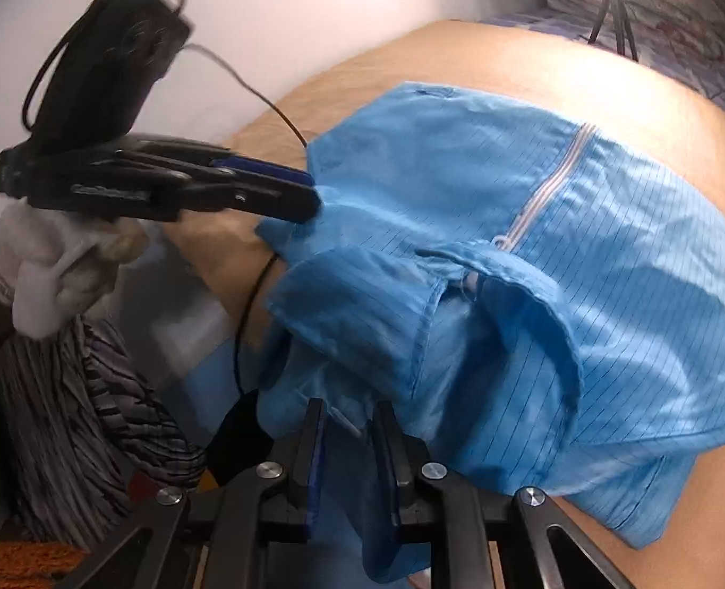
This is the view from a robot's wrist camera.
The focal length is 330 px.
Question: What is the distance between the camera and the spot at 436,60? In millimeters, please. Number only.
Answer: 445

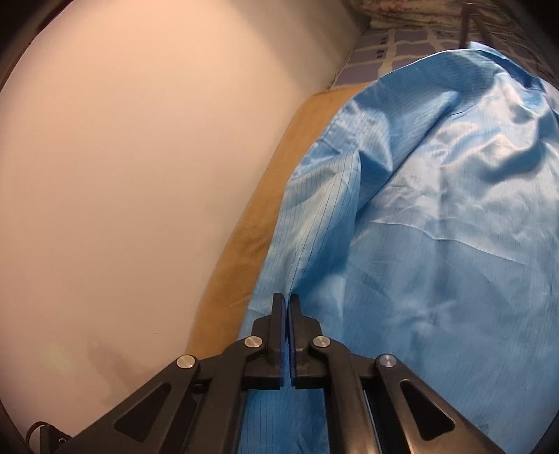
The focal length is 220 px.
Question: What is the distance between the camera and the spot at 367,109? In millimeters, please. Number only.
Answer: 157

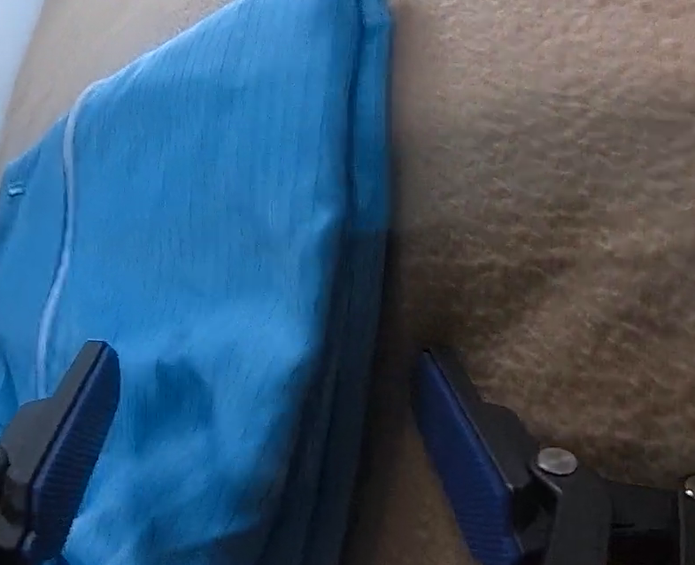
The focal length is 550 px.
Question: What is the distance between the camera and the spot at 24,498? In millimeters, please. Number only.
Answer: 65

